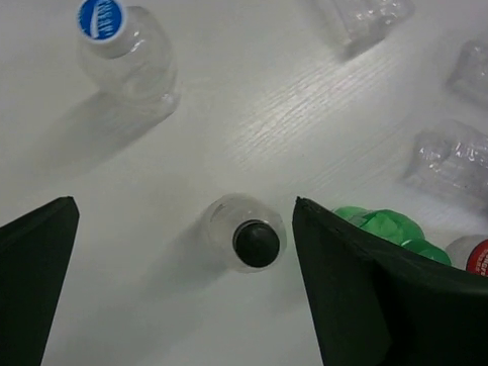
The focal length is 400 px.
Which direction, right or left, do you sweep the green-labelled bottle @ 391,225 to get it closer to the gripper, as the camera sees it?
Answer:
left
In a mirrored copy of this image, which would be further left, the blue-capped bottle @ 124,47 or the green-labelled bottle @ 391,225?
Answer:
the green-labelled bottle
